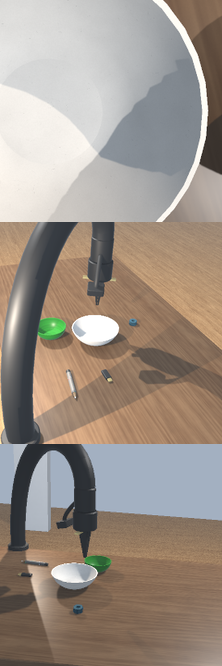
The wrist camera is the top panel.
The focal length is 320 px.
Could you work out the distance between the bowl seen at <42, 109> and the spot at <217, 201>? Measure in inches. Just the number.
5.6
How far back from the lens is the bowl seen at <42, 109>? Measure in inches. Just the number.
7.9
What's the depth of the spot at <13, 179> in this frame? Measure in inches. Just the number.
7.9
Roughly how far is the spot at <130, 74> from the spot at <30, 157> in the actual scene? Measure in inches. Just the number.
3.2
